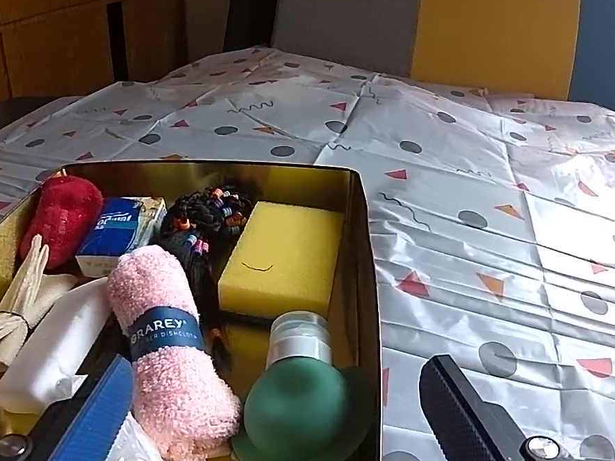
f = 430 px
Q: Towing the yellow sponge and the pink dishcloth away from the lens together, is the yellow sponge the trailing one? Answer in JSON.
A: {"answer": "no"}
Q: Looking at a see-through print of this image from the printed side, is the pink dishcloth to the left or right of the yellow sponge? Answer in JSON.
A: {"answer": "left"}
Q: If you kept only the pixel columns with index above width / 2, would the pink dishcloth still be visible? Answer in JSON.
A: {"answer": "no"}
